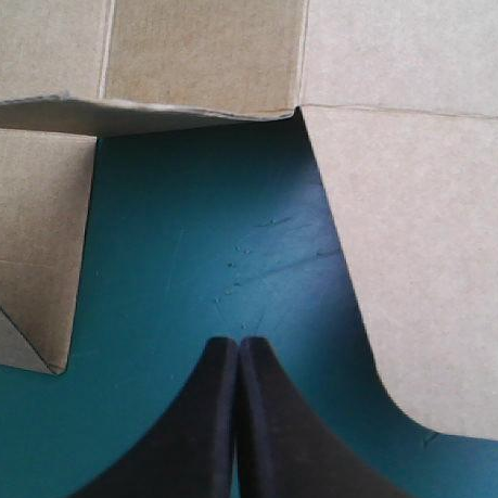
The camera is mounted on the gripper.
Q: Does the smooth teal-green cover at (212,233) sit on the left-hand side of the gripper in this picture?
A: yes
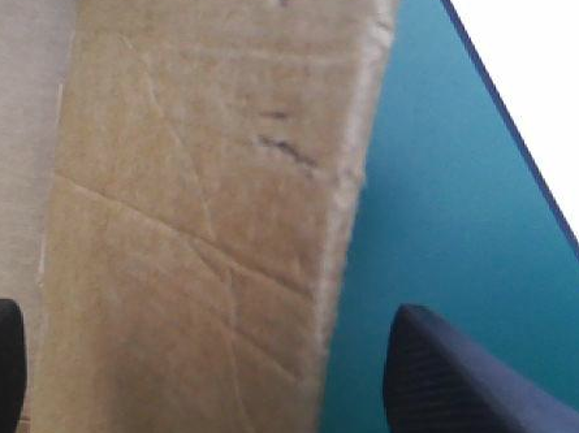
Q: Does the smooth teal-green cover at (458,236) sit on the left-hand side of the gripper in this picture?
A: no
